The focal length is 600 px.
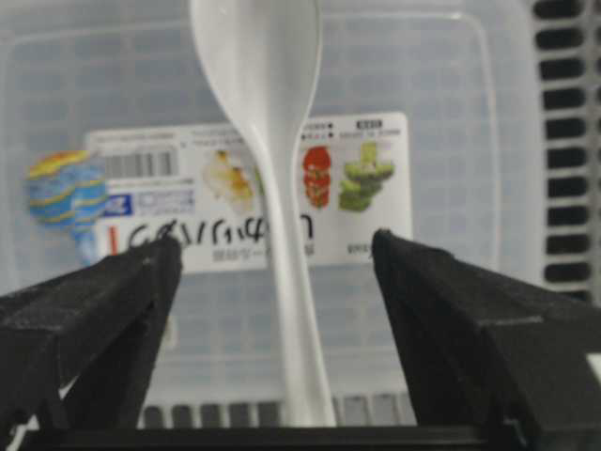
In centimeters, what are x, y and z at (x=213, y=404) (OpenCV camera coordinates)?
(-2.9, 6.9, 22.5)

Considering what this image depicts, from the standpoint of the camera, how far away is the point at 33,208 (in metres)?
0.19

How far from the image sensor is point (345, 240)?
0.706ft

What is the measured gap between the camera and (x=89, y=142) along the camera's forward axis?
0.21 metres

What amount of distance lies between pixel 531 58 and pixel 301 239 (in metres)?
0.10

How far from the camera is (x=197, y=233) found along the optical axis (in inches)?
8.46

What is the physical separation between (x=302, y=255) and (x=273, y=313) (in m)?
0.03

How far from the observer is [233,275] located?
0.22 metres

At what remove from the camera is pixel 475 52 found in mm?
210

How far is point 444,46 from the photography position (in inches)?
8.25

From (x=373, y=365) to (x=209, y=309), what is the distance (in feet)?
0.21

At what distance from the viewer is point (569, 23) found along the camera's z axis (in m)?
0.28

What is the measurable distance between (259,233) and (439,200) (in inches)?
2.58

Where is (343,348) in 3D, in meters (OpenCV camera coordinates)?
(0.020, 0.047, 0.219)

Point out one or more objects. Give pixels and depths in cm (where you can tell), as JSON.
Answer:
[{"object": "clear box", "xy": [451, 207]}, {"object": "chinese spoon", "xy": [272, 187], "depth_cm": 20.6}]
